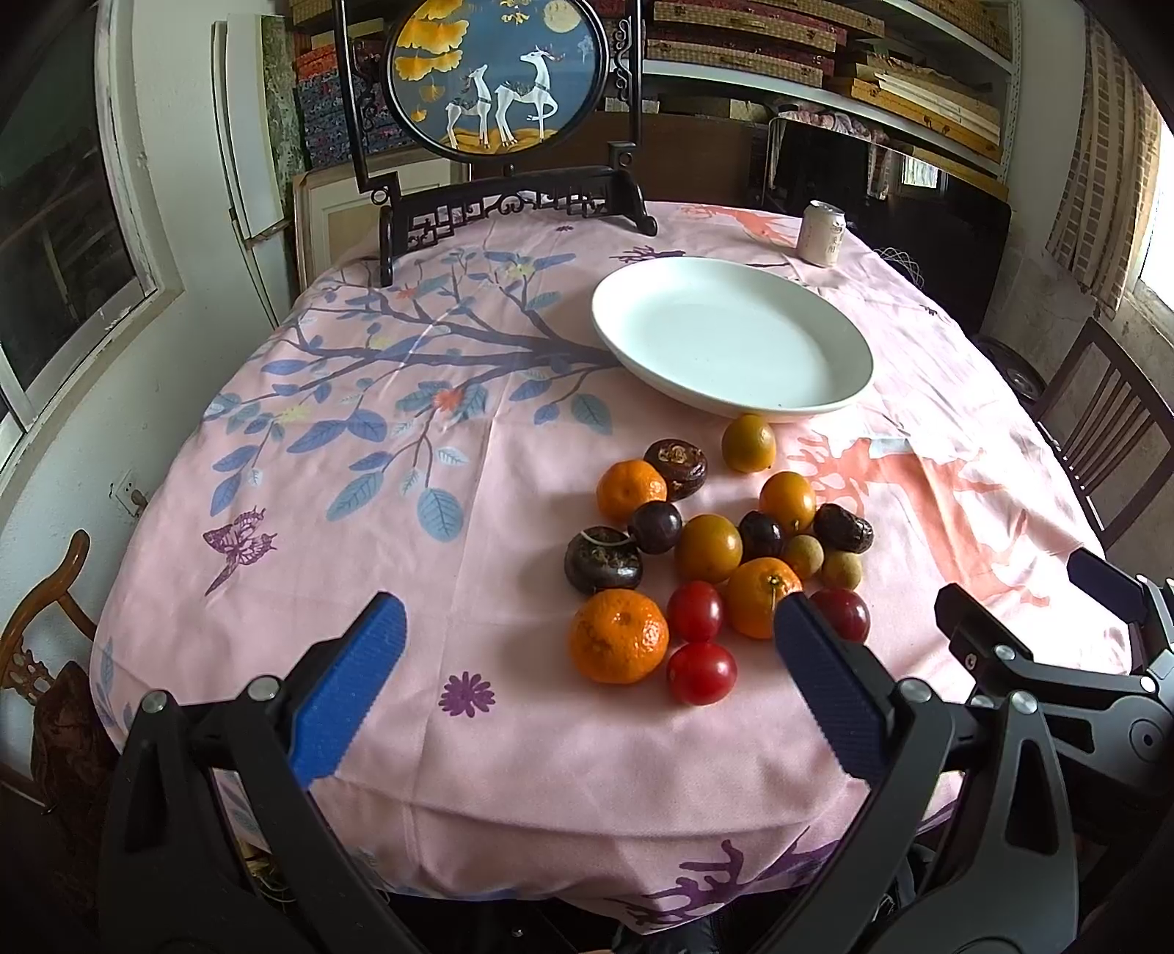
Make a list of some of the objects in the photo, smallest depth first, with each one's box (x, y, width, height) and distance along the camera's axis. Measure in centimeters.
red cherry tomato: [667, 642, 70, 64]; 17.7 cm
yellow-orange round fruit: [569, 589, 100, 96]; 18.4 cm
red cherry tomato: [809, 589, 62, 55]; 18.8 cm
yellow-orange round fruit: [725, 557, 77, 83]; 19.9 cm
red cherry tomato: [666, 580, 59, 63]; 20.1 cm
black round fruit: [630, 500, 53, 55]; 21.8 cm
yellow-orange round fruit: [674, 514, 69, 70]; 22.0 cm
black round fruit: [564, 526, 79, 70]; 22.1 cm
black round fruit: [738, 510, 46, 52]; 22.9 cm
yellow-orange round fruit: [758, 471, 59, 65]; 23.9 cm
yellow-orange round fruit: [596, 460, 72, 67]; 24.6 cm
black round fruit: [643, 439, 64, 63]; 26.8 cm
yellow-orange round fruit: [721, 414, 55, 59]; 27.1 cm
white oval plate: [592, 257, 282, 165]; 38.8 cm
beverage can: [797, 200, 49, 68]; 50.6 cm

